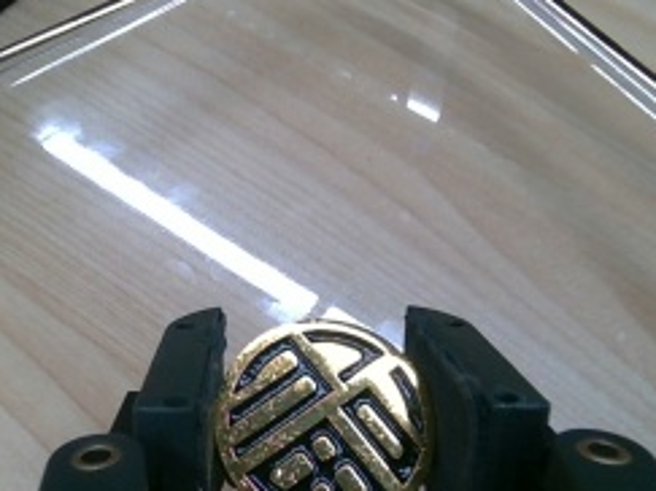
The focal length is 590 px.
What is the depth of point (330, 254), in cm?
16.2
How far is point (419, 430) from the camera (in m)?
0.086
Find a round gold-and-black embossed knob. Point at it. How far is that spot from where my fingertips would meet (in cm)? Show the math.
Where the fingertips would meet: at (312, 347), depth ~ 11.2 cm
Round gold-and-black embossed knob: at (325, 422), depth ~ 8.7 cm
Ahead = object depth - fingertip depth = 8.7 - 11.2 = -2.5 cm
Right of the fingertips ~ 0.0 cm
Down from the fingertips ~ 1.0 cm
Total distance = sqrt(ahead**2 + right**2 + down**2) = sqrt((-2.5)**2 + 0.0**2 + 1.0**2) = 2.7 cm
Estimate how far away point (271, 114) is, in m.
0.179
